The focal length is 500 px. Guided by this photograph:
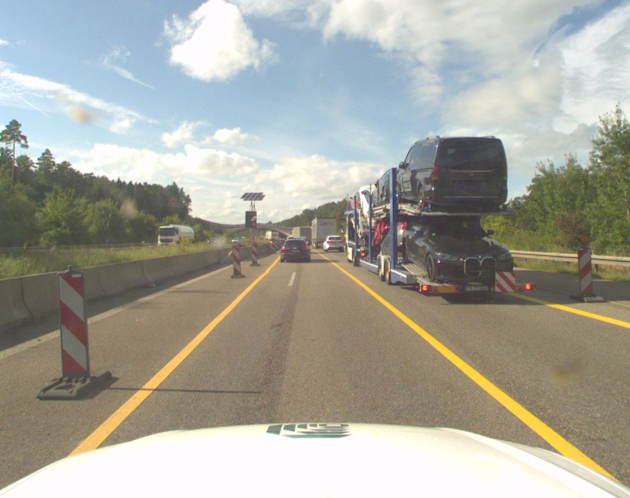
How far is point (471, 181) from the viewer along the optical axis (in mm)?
11441

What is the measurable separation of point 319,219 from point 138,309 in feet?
180

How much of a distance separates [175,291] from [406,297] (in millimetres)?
6517

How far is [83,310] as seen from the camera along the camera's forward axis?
5.17 metres

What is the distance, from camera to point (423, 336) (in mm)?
7714

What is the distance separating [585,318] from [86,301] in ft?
27.2

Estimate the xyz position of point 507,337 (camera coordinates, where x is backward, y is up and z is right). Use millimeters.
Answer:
(-7550, -1285, 2838)

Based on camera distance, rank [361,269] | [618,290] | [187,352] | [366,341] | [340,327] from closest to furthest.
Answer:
[187,352]
[366,341]
[340,327]
[618,290]
[361,269]

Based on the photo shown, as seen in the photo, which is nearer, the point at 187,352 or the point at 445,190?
the point at 187,352

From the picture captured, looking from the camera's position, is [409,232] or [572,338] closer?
[572,338]

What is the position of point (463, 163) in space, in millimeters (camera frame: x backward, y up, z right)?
(-11310, 1908, 3317)

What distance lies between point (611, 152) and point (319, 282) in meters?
29.0

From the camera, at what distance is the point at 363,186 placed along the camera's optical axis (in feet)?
83.7

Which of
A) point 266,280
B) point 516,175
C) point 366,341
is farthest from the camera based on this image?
point 266,280

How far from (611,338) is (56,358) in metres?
7.38

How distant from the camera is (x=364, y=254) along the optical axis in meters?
24.1

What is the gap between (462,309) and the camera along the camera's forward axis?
1038 centimetres

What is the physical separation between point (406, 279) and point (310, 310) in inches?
141

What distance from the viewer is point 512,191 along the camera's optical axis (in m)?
11.5

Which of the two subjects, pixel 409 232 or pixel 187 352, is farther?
pixel 409 232

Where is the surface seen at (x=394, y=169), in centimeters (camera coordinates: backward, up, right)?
(-1426, 225, 223)

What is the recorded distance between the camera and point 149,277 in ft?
55.2

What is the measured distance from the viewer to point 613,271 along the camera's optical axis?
17286mm
